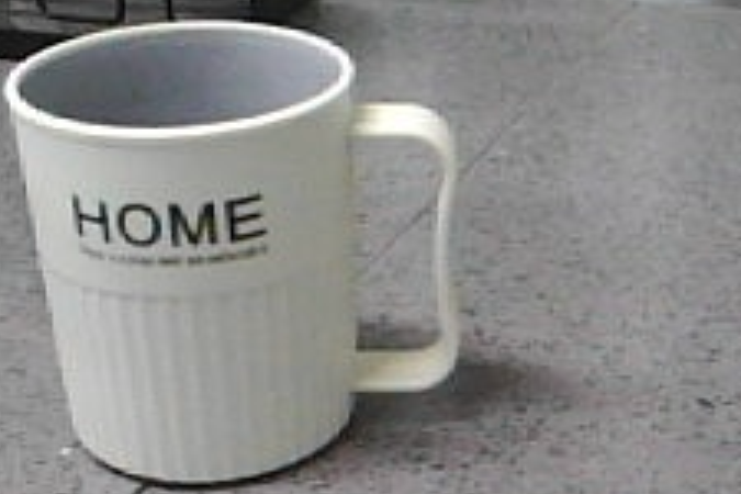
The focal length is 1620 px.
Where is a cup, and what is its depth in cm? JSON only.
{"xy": [179, 146], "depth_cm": 35.5}
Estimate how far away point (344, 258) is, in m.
0.40
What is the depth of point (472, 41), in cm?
72.0
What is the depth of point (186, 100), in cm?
41.9
